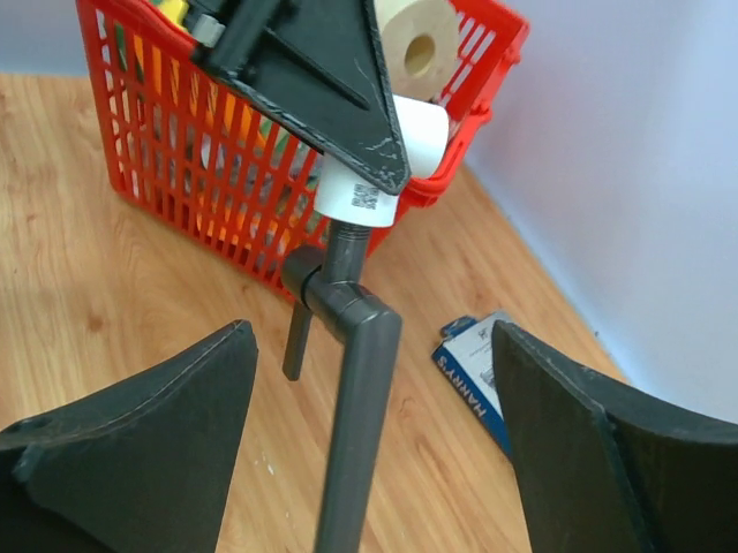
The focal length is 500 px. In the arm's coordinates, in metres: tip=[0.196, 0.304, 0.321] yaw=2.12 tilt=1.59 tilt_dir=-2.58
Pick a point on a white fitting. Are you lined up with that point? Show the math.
White fitting: at (349, 201)
Where the gripper would land if it went straight down: (207, 546)
Error right in the image ≈ 0.001 m
Error up in the image ≈ 0.079 m
Image right, in the arm's axes = (cos(yaw), sin(yaw)) = (cos(2.12), sin(2.12)) = (-0.522, 0.853)
Image up, in the arm's axes = (-sin(yaw), cos(yaw)) = (-0.853, -0.522)
Move = error right × image right + error up × image up = 0.001 × (-0.522, 0.853) + 0.079 × (-0.853, -0.522) = (-0.068, -0.040) m
Goal = tip + move = (0.196, 0.304) + (-0.068, -0.040) = (0.128, 0.264) m
Length of the move = √((-0.068)² + (-0.040)²) = 0.079 m
Lined up (within 0.02 m)? 0.079 ≥ 0.02, so no
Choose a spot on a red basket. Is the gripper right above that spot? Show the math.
Red basket: at (220, 179)
Where the gripper would land if it went straight down: (207, 546)
Error right in the image ≈ -0.063 m (as if seen from straight overhead; perspective puts the point's pixel right of the landing spot)
Error up in the image ≈ 0.251 m
Image right, in the arm's axes = (cos(yaw), sin(yaw)) = (cos(2.12), sin(2.12)) = (-0.522, 0.853)
Image up, in the arm's axes = (-sin(yaw), cos(yaw)) = (-0.853, -0.522)
Move = error right × image right + error up × image up = -0.063 × (-0.522, 0.853) + 0.251 × (-0.853, -0.522) = (-0.181, -0.185) m
Goal = tip + move = (0.196, 0.304) + (-0.181, -0.185) = (0.015, 0.119) m
Length of the move = √((-0.181)² + (-0.185)²) = 0.259 m
Lined up (within 0.02 m)? 0.259 ≥ 0.02, so no
